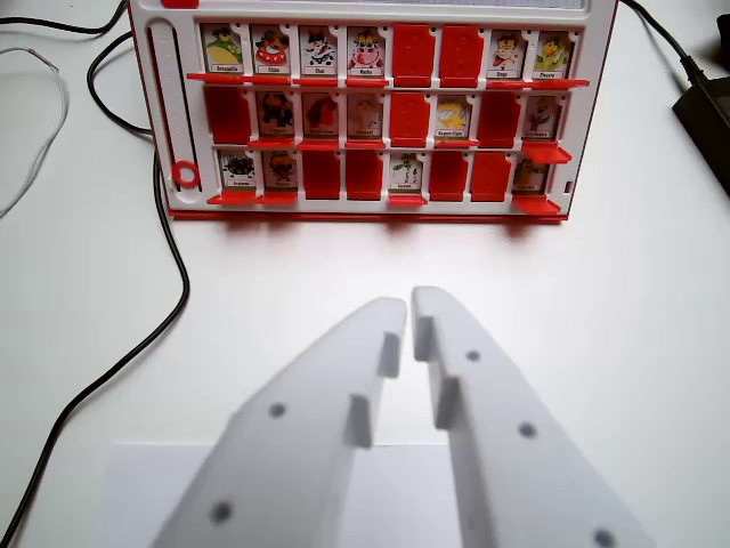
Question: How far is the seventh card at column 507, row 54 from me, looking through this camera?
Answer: 263 mm

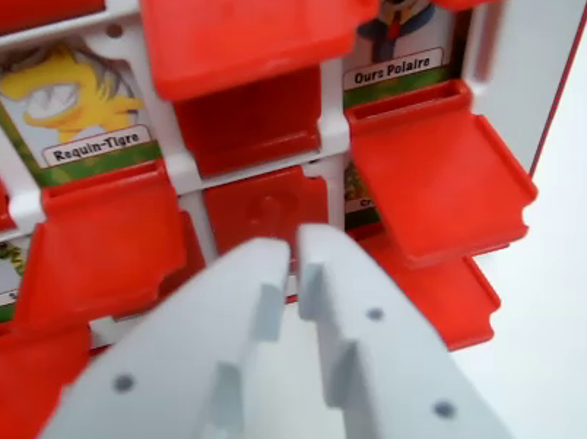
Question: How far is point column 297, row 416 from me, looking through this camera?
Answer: 148 mm

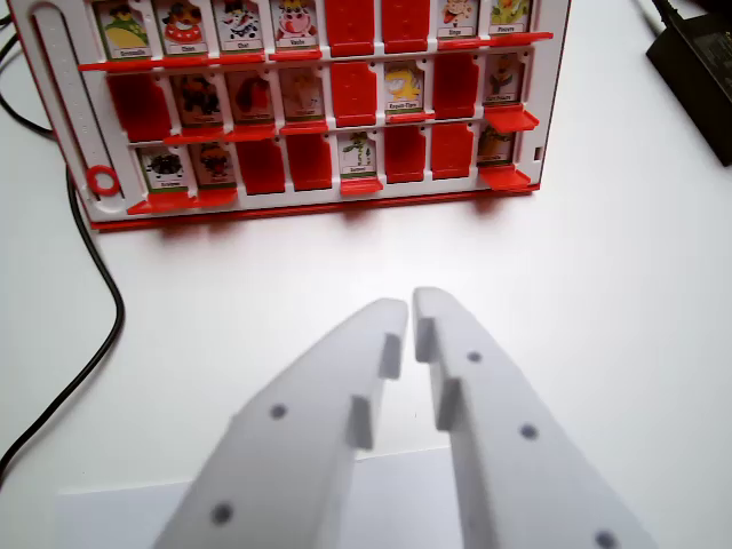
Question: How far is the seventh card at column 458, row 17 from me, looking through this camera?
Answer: 230 mm

